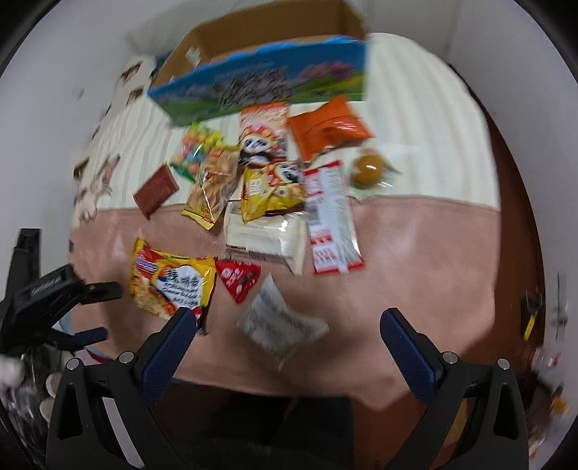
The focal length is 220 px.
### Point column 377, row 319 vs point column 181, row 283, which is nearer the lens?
point column 377, row 319

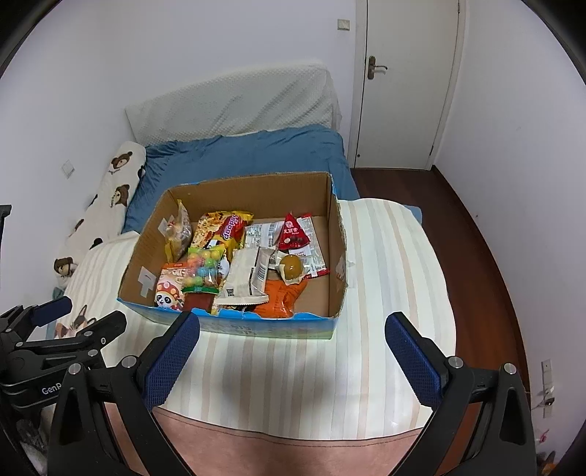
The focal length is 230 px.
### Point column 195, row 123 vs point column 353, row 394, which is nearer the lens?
point column 353, row 394

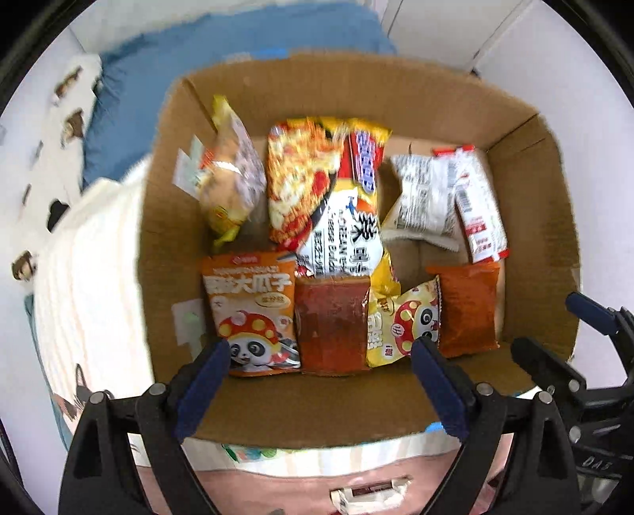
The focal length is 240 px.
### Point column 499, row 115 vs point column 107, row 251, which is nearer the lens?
point column 499, row 115

